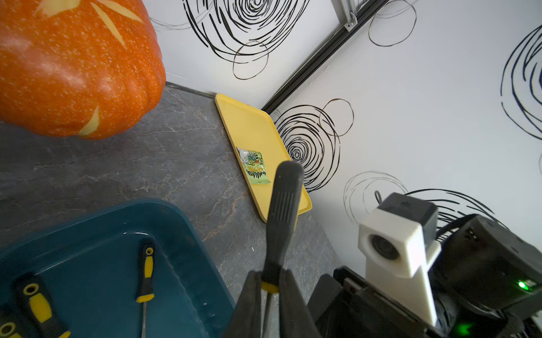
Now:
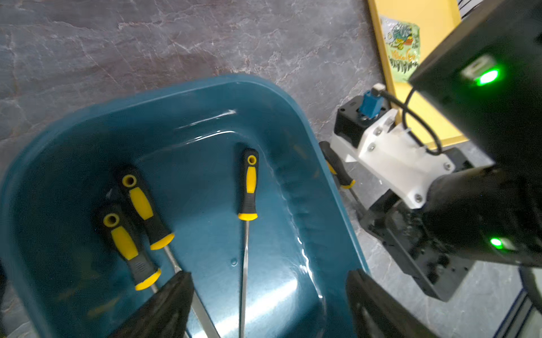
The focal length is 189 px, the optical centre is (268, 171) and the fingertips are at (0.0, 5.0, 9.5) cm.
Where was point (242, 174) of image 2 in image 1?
[141, 264]
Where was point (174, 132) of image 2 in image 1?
[80, 241]
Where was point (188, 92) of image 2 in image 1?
[96, 217]
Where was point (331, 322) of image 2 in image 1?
out of view
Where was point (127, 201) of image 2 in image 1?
[26, 308]
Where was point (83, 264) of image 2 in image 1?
out of view
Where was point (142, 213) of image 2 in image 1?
[40, 317]
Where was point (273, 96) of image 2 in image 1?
[166, 208]
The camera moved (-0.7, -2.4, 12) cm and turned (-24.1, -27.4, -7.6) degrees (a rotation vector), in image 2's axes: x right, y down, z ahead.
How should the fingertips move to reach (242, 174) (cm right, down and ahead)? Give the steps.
Match in image 1: (141, 264)
Lens distortion: small, but non-square pixels can throw off triangulation
Depth: about 17.4 cm
Right of the camera = (x - centre x) * depth / focal length = (242 - 268) * 17.4 / 189 = -2.4 cm
Down from the camera = (y - centre y) * depth / focal length = (174 - 171) * 17.4 / 189 = 0.3 cm
Offset = (right, down, depth) - fingertips = (-2.4, 0.3, 17.4) - (0.0, 5.0, 9.5) = (-2.4, -4.7, 7.9) cm
Would the fingertips close on that exact spot? no
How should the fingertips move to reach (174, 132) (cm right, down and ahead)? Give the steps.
Match in image 1: (80, 241)
Lens distortion: small
With the camera's turn undone = (80, 241) rotated by (24.1, 27.4, 7.6) degrees = (211, 137)
Shift in x = 211 - 174 = 37 px
Pixels from centre = 211 - 268 = -57 px
Depth = (focal length * move right - pixels from centre * move ahead) / shift = (189 * (-0.7) - (-57) * 12) / 37 = (-132.3 - (-684)) / 37 = 551.7 / 37 = 14.9 cm
Right of the camera: about -7.4 cm
Down from the camera: about -2.8 cm
Offset = (right, down, depth) - fingertips = (-7.4, -2.8, 14.9) - (0.0, 5.0, 9.5) = (-7.4, -7.8, 5.4) cm
Would the fingertips close on that exact spot? no
